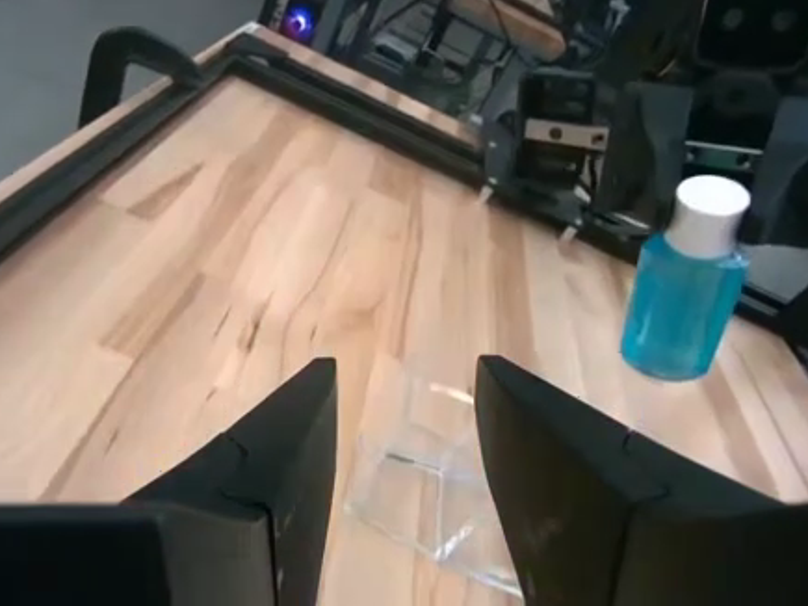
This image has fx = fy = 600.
If a strip of tape covers one side edge of the picture far enough to hide the cup but not the tube, which edge is it on: right or left?
left
If the gripper's lateral error is its position minus the tube's, with leftward positive in the camera view, is that error negative or positive?
positive
Does `assert z(the tube) >= z(the cup)` pass, with z the distance along the camera's optical axis?
no
A laser rangefinder at the camera fires one pulse that strikes both the cup and the tube. Does the reflection off the cup come back earlier?
no
